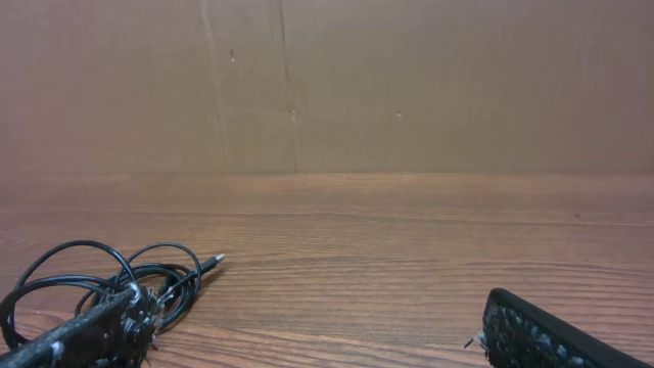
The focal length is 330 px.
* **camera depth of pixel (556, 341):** 6.8 cm
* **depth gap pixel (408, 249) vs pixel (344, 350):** 12.2 cm
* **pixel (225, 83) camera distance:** 61.7 cm
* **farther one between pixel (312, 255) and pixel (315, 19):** Pixel (315, 19)
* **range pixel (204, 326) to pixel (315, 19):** 48.0 cm
